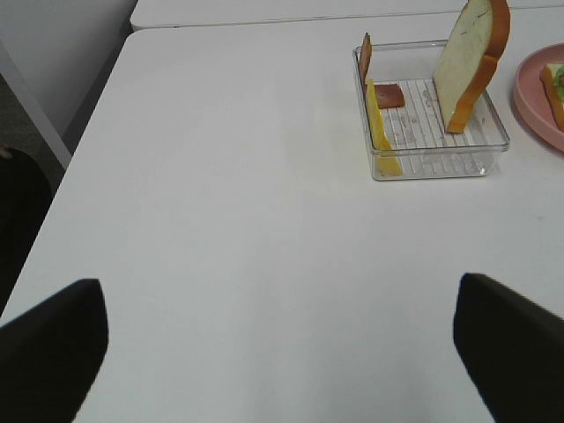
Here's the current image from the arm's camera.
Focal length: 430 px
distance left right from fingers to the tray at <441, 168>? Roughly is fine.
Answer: 17 centimeters right
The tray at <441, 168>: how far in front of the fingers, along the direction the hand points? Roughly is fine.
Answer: 33 centimeters
